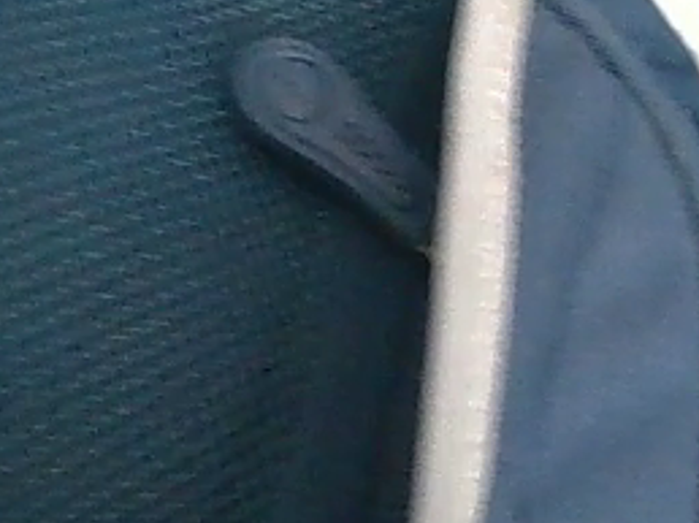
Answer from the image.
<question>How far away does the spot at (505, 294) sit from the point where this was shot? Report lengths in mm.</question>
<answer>121 millimetres</answer>
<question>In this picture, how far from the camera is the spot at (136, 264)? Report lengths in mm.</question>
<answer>111 millimetres</answer>
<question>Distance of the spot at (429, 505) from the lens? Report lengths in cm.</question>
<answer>10.9 centimetres</answer>
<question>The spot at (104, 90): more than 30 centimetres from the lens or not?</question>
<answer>no</answer>
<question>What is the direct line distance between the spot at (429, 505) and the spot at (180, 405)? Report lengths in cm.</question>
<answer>2.8 centimetres</answer>
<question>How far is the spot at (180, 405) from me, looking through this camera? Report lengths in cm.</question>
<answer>11.1 centimetres</answer>
